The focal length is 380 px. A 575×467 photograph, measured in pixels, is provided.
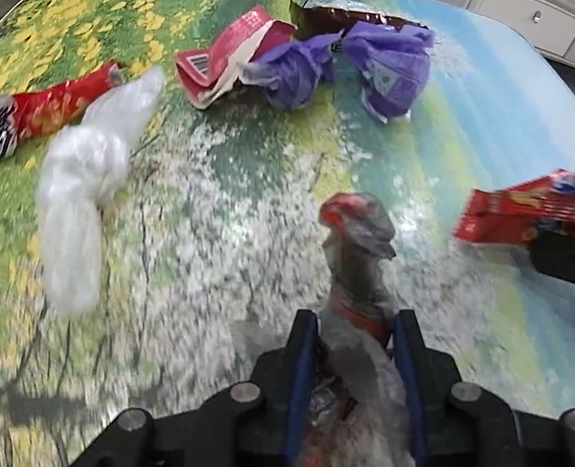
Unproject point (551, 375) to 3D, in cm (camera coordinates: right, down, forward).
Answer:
(11.4, 6.6, 12.9)

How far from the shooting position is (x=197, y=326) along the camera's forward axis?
0.132 m

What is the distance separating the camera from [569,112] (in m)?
0.264

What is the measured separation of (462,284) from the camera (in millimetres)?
153

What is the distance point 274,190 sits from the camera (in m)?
0.170

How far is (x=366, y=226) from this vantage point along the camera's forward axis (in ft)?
0.326

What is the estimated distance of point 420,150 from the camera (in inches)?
7.81

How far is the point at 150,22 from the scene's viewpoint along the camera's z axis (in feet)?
0.815

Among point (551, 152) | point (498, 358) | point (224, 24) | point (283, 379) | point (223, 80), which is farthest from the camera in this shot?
point (224, 24)

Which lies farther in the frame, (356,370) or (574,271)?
(574,271)

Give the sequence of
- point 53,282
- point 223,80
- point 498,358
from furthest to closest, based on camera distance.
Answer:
1. point 223,80
2. point 498,358
3. point 53,282

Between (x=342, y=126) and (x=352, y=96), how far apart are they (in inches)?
1.23

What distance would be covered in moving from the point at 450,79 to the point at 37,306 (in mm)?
293

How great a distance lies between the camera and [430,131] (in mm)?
209

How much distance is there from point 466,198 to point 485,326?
0.236 feet

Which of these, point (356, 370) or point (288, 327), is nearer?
point (356, 370)

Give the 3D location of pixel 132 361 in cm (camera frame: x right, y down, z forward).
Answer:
(-5.6, 4.5, 12.2)

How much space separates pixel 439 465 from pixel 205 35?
275 millimetres

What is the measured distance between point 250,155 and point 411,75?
90 millimetres

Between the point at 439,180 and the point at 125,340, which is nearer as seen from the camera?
the point at 125,340

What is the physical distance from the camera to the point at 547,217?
124mm

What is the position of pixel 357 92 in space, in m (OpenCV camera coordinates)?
(0.042, -0.088, 0.221)

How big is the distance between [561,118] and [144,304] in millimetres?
336
